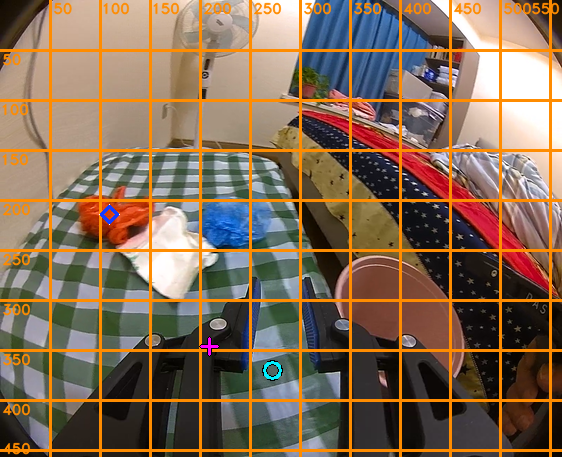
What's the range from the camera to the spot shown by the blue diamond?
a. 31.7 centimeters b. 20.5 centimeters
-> b
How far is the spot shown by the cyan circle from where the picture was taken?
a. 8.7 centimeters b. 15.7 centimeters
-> b
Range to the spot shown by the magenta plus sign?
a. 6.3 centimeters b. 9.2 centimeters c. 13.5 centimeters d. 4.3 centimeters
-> a
